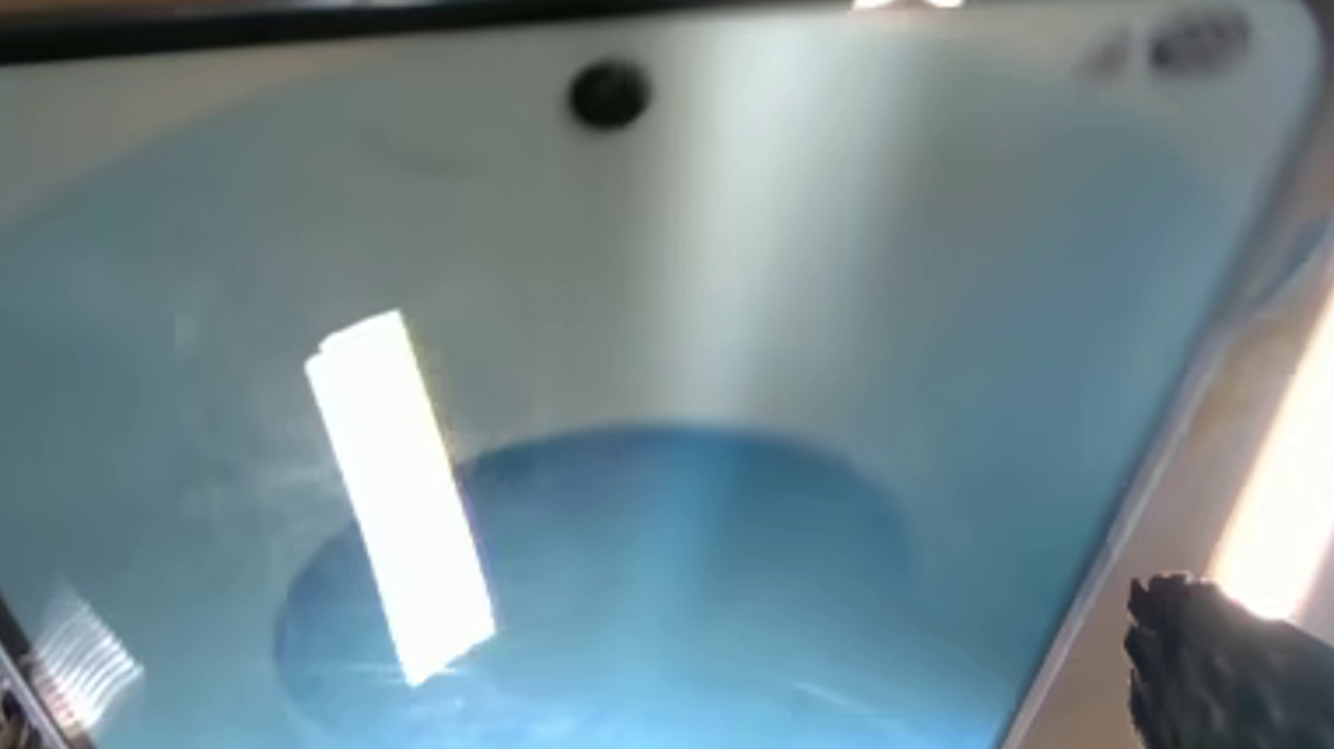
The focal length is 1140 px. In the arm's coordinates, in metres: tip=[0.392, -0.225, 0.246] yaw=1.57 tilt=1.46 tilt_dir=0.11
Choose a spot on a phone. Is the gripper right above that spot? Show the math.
Phone: pixel (502, 348)
Where the gripper would land: (614, 625)
Gap right in the image ≈ 0.018 m, after correcting for the viewing angle (in raw pixels, the point is left of the landing spot)
Gap up in the image ≈ 0.016 m
Image right, in the arm's axes = (cos(yaw), sin(yaw)) = (cos(1.57), sin(1.57)) = (0.001, 1.000)
Image up, in the arm's axes = (-sin(yaw), cos(yaw)) = (-1.000, 0.001)
Move = gap right × image right + gap up × image up = 0.018 × (0.001, 1.000) + 0.016 × (-1.000, 0.001) = (-0.016, 0.018) m
Goal = tip + move = (0.392, -0.225) + (-0.016, 0.018) = (0.376, -0.207) m
Length of the move = √((-0.016)² + 0.018²) = 0.024 m
Lined up (within 0.02 m)? 0.024 ≥ 0.02, so no
